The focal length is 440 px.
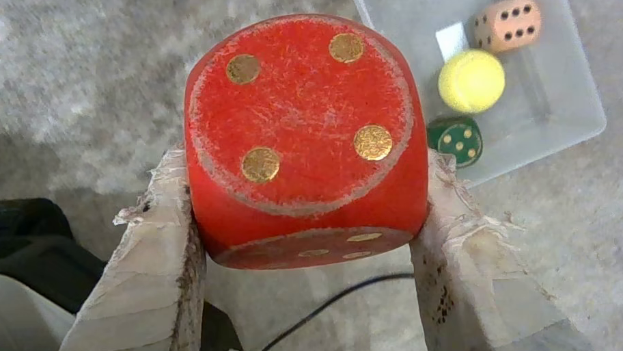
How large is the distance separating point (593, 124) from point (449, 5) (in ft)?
0.62

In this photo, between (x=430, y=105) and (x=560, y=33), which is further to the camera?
(x=430, y=105)

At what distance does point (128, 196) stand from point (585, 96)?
20.38 inches

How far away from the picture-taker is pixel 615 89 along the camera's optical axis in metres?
0.52

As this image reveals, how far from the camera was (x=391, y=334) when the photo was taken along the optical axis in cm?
58.4

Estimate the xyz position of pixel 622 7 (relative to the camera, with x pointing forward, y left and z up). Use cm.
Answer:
(50.5, -33.3, 18.1)

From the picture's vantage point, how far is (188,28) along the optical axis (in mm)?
492

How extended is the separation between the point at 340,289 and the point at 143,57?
37.5 cm

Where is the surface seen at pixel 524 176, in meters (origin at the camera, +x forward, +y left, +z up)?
(0.542, -0.249, -0.001)

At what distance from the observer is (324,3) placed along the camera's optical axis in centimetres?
49.3

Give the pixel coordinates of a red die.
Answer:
(301, 136)

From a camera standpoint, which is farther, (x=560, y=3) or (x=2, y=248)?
(x=560, y=3)

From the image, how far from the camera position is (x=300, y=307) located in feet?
1.88

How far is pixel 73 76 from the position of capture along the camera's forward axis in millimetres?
499

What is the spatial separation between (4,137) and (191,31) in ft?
0.90

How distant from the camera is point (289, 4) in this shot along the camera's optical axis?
0.49 metres

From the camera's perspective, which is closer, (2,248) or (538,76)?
(2,248)

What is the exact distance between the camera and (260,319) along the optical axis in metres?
0.57

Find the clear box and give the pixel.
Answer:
[580, 130]
